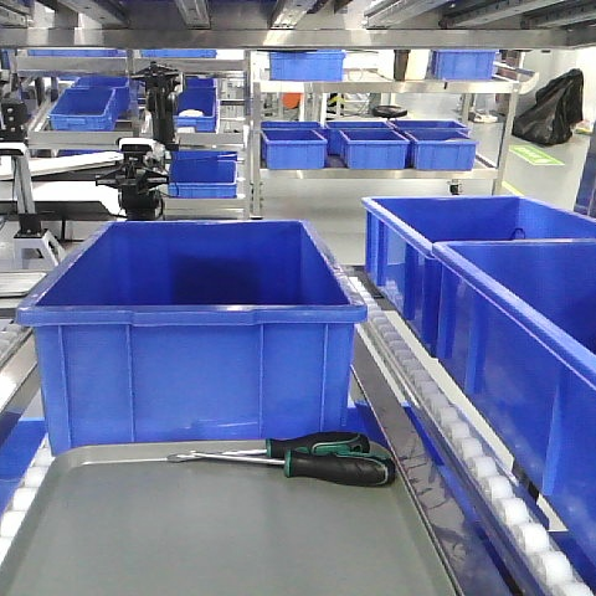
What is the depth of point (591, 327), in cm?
87.0
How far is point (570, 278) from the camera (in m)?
0.853
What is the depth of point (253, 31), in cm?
111.1
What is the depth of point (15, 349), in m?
0.992
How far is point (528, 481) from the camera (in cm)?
61.3
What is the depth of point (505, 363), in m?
0.663
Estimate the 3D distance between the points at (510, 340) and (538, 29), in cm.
74.9
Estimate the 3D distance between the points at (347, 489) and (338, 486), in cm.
0.9
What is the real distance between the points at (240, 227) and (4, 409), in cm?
49.3
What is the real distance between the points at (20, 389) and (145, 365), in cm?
24.1
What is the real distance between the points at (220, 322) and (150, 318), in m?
0.068
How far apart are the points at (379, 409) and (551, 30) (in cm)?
83.8
